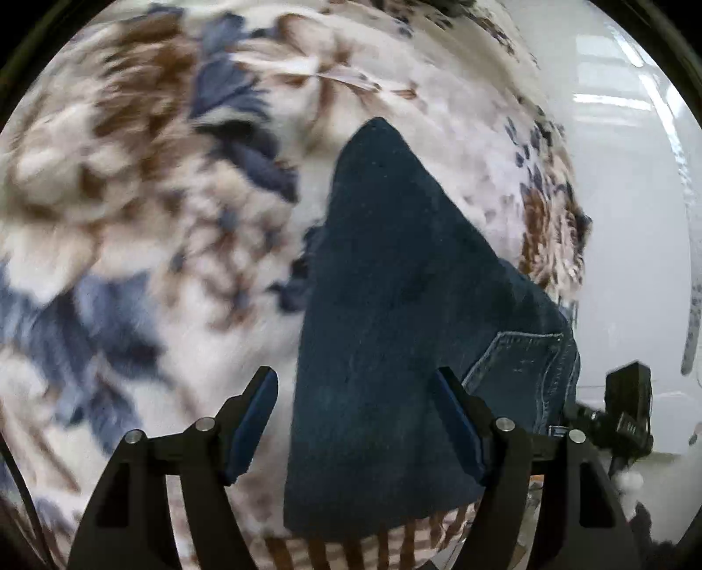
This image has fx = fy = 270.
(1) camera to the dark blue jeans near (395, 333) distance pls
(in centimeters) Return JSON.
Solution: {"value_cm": 15.0}
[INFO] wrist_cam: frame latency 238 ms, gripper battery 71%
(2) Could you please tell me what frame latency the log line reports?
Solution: 238 ms
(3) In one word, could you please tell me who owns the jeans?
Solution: Unknown
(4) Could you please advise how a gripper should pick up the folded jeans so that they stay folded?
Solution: Grip all the folded layers together and lift slowly so that the jeans don't come undone.
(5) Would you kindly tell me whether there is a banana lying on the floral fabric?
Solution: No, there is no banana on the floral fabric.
